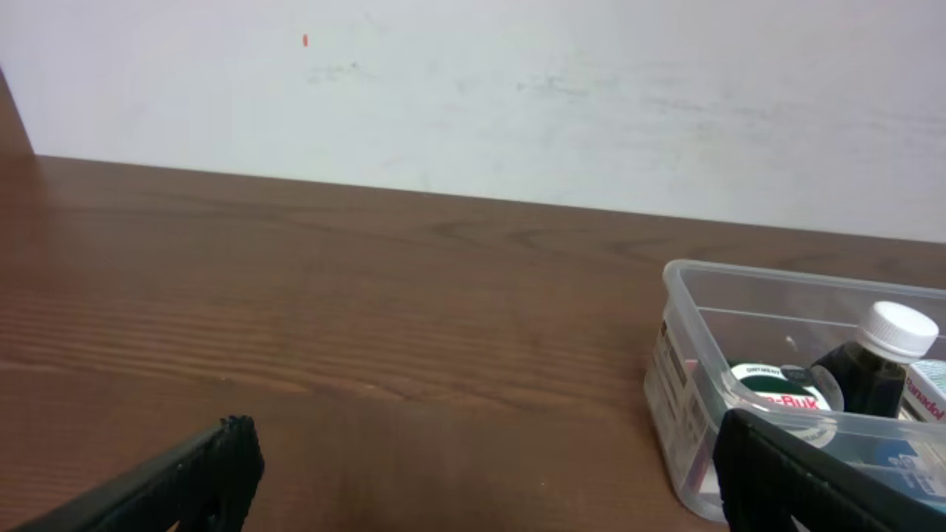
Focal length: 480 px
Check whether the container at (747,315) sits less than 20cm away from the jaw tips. No.
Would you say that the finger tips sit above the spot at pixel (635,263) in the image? No.
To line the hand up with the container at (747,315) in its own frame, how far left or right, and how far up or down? Right: 18.5cm and down: 10.2cm.
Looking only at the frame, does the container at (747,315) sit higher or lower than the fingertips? Higher.
